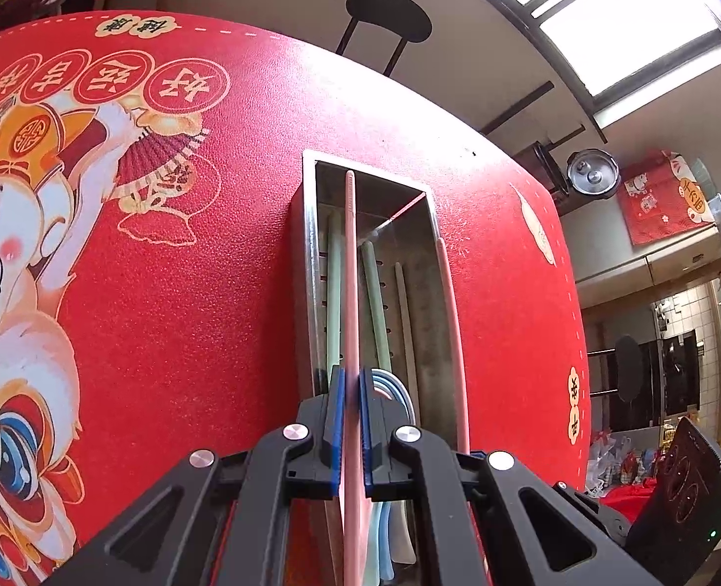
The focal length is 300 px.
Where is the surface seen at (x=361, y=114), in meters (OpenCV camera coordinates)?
(0.002, -0.170, 0.255)

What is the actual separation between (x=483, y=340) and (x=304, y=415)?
0.205 metres

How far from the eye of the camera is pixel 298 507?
5.32 inches

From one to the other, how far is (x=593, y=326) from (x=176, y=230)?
110.53 inches

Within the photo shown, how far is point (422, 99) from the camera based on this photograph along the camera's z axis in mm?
330

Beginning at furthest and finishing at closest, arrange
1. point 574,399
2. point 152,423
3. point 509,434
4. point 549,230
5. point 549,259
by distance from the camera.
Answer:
point 549,230 → point 549,259 → point 574,399 → point 509,434 → point 152,423

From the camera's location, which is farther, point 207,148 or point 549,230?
point 549,230

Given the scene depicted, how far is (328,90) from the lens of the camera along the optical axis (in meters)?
0.243

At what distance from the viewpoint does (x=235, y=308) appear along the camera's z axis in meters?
0.152

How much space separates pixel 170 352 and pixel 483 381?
0.765ft

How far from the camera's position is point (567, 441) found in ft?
1.020

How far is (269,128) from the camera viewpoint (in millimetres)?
196

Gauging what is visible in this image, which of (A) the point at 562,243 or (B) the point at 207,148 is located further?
(A) the point at 562,243

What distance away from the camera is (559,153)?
118.5 centimetres

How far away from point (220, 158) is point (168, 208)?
5.0 centimetres

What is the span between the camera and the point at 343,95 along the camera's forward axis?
9.90 inches

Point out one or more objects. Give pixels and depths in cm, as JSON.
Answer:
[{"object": "steel utensil tray", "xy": [309, 263], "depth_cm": 13.8}]

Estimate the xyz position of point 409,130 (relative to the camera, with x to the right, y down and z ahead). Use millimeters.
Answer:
(53, -173, 288)
